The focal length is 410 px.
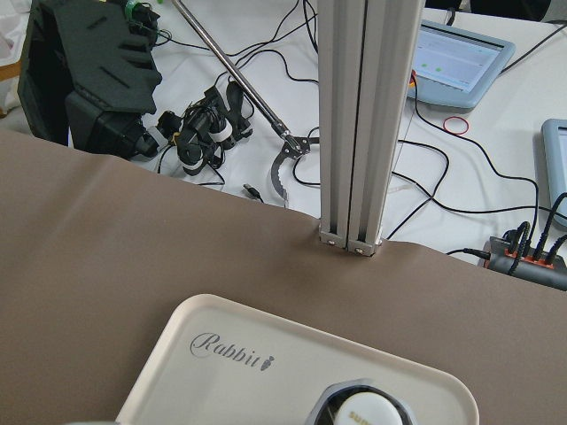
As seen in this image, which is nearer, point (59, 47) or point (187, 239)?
point (187, 239)

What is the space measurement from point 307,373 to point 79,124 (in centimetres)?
52.3

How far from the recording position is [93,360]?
1.384 ft

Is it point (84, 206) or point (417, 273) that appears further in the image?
point (84, 206)

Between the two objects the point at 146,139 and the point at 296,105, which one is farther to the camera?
the point at 296,105

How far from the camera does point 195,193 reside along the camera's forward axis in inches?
21.28

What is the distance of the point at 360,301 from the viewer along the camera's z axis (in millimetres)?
433

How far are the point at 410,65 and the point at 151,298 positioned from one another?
356 millimetres

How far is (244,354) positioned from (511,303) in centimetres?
27.7

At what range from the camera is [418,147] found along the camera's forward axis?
0.694 m

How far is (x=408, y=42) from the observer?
0.818 feet

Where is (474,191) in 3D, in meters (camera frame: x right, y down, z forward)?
(0.293, -0.030, 0.633)

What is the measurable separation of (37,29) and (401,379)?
81.5cm

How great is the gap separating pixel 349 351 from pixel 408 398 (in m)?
0.066

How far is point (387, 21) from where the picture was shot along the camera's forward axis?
0.244 metres

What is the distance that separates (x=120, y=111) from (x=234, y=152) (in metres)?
0.195

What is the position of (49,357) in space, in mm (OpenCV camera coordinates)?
(-247, 153, 428)

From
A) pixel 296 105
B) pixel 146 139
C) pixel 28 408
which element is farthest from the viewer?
pixel 296 105

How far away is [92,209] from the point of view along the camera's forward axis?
539 millimetres

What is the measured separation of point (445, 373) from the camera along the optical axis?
0.377m

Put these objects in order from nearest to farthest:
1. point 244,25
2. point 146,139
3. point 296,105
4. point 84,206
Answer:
point 84,206
point 146,139
point 296,105
point 244,25

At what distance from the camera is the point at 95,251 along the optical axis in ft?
1.643

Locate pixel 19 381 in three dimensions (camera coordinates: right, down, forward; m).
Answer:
(-0.271, 0.174, 0.416)
